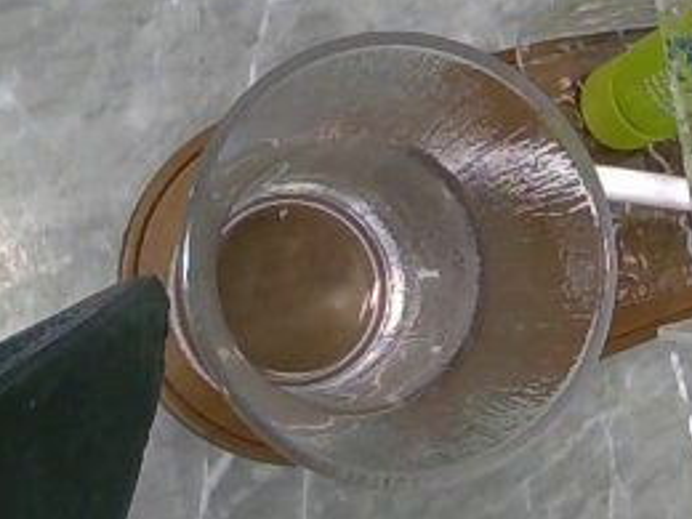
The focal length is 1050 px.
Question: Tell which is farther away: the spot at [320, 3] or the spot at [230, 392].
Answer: The spot at [320, 3]

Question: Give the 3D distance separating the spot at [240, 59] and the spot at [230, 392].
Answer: Around 16.8 cm

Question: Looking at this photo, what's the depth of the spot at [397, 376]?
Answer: Around 24.6 cm

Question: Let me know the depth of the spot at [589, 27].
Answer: Around 32.5 cm

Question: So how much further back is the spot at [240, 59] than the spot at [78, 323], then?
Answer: Around 19.4 cm

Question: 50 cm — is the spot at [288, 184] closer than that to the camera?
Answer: Yep

